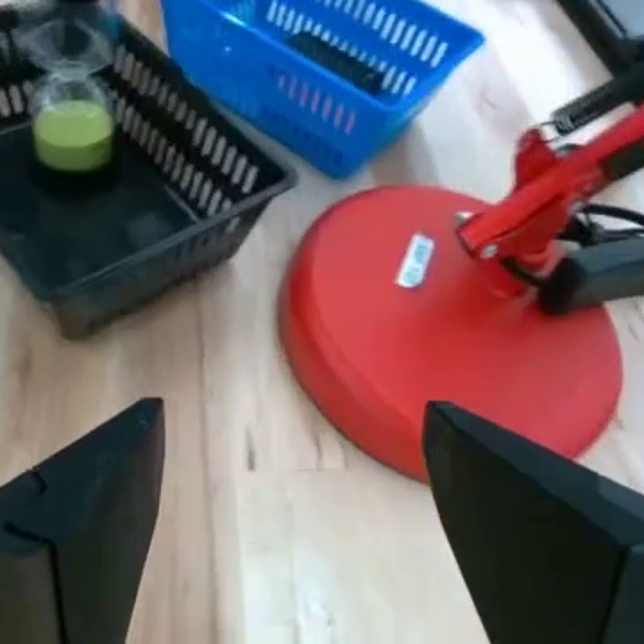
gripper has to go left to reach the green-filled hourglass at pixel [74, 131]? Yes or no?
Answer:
Yes.
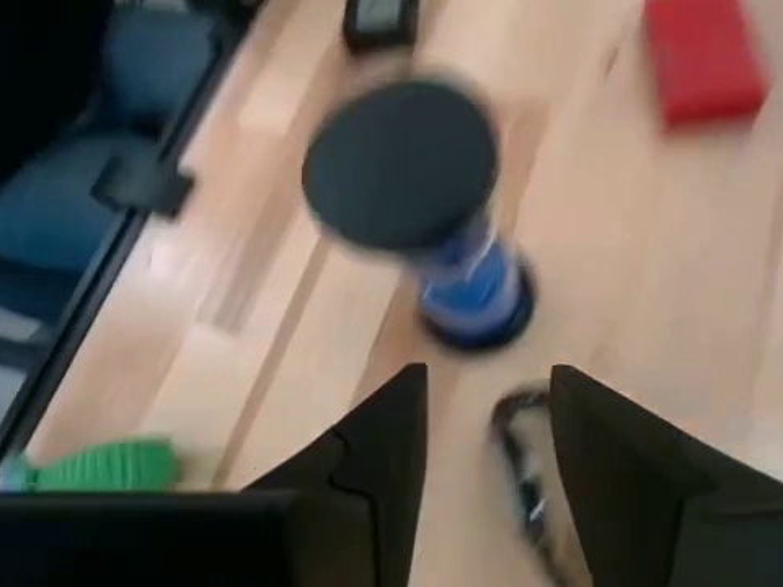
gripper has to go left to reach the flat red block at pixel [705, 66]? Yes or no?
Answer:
No.
